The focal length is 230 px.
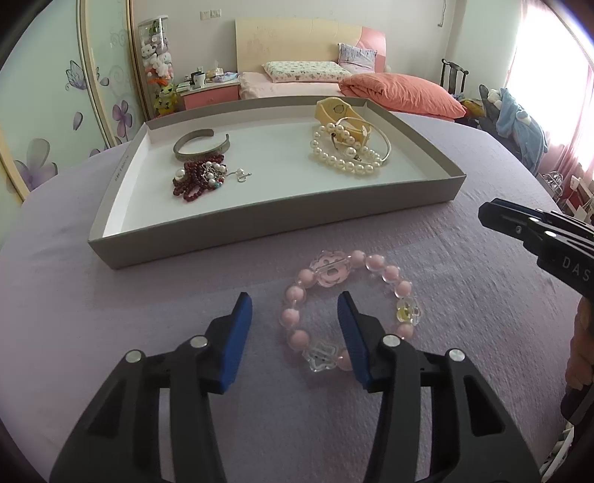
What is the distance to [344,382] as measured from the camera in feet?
0.344

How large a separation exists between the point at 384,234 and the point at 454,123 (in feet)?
1.605

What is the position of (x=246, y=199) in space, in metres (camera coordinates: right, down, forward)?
(-0.042, -0.034, 0.183)

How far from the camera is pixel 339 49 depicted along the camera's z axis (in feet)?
5.024

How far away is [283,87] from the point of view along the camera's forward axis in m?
1.304

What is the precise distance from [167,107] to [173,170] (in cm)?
188.2

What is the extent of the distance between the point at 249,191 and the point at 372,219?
0.105 meters

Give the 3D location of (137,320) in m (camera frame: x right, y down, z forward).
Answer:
(-0.103, 0.051, 0.115)

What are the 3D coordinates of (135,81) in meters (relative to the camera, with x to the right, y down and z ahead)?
(-1.351, -1.343, 1.190)

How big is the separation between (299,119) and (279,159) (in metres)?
0.105

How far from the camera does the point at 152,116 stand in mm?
1554

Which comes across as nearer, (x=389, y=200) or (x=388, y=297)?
(x=388, y=297)

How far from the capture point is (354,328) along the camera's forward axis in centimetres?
8.8

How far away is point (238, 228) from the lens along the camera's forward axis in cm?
14.3

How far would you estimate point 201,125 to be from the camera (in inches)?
10.04

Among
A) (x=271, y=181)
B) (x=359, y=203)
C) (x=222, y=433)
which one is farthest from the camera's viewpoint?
(x=271, y=181)

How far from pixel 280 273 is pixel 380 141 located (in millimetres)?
227

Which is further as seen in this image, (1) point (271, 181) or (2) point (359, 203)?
(1) point (271, 181)

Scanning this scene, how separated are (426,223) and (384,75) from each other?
1396 mm

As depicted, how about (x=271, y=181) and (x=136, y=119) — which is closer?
(x=271, y=181)

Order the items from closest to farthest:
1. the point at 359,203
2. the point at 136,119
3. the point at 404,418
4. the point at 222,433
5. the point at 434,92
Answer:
the point at 404,418 → the point at 222,433 → the point at 359,203 → the point at 434,92 → the point at 136,119

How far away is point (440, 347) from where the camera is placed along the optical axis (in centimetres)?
11.5

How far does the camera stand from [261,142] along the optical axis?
0.242 meters
